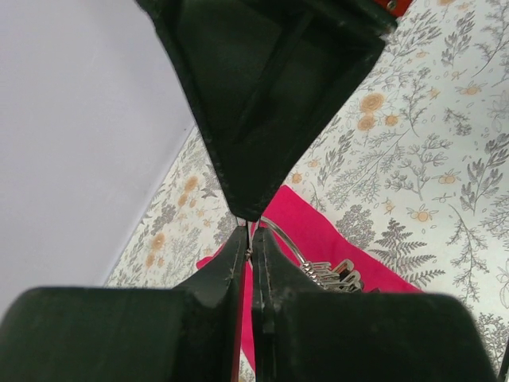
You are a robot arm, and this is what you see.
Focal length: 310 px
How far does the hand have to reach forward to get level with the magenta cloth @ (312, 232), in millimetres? approx. 162 mm
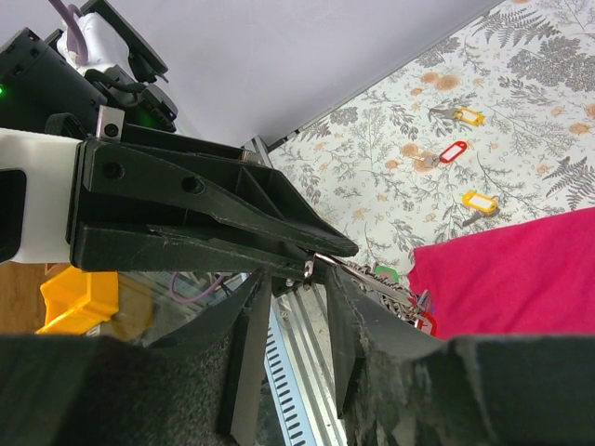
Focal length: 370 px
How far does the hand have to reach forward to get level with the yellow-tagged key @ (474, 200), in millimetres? approx. 282 mm
